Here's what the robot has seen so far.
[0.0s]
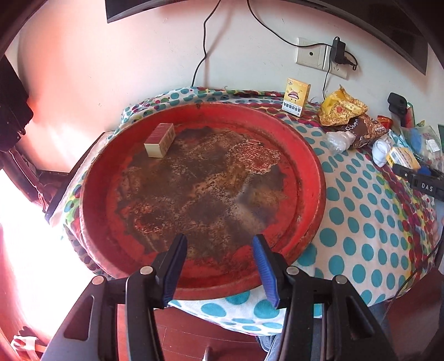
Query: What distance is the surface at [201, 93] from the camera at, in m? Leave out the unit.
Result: 0.427
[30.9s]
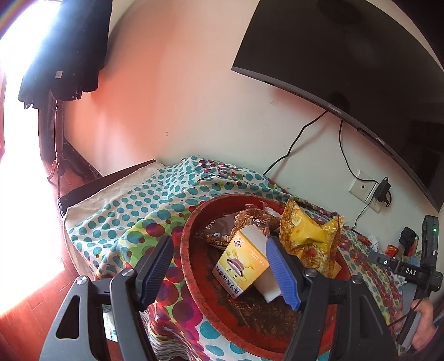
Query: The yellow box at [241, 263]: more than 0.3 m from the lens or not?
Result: no
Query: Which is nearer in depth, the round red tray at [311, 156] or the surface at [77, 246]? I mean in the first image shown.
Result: round red tray at [311, 156]
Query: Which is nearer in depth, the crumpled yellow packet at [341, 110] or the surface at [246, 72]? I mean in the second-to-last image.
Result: crumpled yellow packet at [341, 110]
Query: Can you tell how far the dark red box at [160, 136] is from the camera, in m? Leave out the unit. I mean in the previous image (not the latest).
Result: 0.245
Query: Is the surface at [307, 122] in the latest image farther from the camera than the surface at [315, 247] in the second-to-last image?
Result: yes
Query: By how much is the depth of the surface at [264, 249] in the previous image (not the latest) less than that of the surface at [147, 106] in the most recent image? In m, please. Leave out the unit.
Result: 0.580
